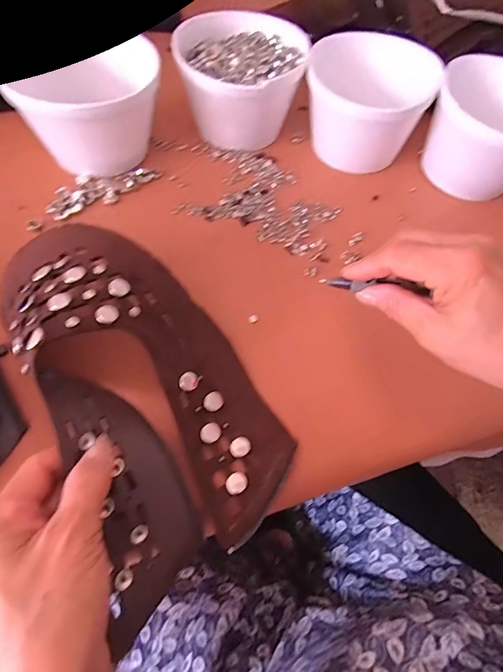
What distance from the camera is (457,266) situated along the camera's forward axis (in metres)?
0.215

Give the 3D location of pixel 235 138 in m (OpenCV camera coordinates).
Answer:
(-0.016, -0.197, 0.412)

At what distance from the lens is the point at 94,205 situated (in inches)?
14.51

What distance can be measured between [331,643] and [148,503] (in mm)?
200

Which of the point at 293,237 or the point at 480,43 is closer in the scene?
the point at 293,237

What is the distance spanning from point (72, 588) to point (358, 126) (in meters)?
0.389

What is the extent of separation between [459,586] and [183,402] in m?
0.307

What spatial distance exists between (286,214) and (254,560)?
1.377ft

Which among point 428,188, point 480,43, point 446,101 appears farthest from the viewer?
point 480,43

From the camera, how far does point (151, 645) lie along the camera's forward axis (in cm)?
35.6

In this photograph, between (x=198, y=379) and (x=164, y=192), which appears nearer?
(x=198, y=379)

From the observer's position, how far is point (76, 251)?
10.88 inches

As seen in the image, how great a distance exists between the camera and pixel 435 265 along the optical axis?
22.3 cm

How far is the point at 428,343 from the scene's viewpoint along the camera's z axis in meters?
0.237

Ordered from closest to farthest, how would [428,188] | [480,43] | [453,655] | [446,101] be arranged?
[453,655] < [446,101] < [428,188] < [480,43]

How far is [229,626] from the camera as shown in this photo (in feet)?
1.150

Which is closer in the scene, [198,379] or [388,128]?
[198,379]

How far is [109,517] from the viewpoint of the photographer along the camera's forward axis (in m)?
0.215

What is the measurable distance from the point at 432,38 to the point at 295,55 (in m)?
0.193

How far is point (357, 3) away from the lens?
484 millimetres

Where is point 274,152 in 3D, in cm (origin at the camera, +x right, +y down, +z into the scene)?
(2.4, -19.1, 42.9)

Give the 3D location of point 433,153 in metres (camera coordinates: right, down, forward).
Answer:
(0.178, -0.178, 0.404)

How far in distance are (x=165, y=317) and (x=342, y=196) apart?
0.735 feet
